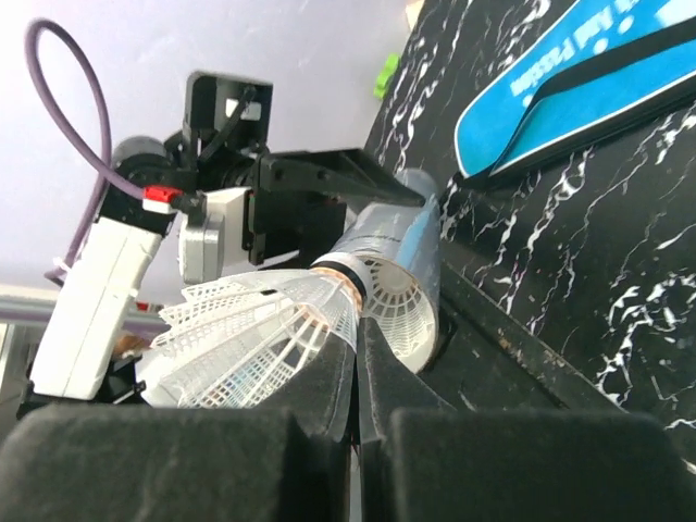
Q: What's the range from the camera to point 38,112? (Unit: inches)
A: 23.7 inches
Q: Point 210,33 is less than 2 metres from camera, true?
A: Yes
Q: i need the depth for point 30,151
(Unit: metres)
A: 0.616 metres
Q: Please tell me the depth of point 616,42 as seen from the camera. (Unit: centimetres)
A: 39.1 centimetres
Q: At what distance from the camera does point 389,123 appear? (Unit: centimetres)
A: 69.9 centimetres
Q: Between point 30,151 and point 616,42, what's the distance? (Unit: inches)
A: 26.7 inches
